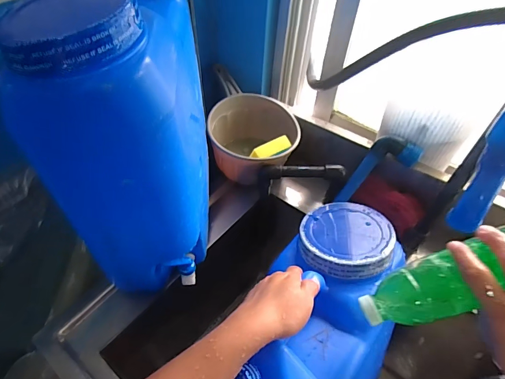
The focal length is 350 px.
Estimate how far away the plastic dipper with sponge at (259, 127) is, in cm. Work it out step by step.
Opposite edges: (216, 165), (293, 115)
Actual size: about 19.0 cm
Size in pixels = sqrt((293 - 216)^2 + (165 - 115)^2) = 92 px
Distance = focal length * actual size / size in pixels = 350 * 19.0 / 92 = 72.3 cm
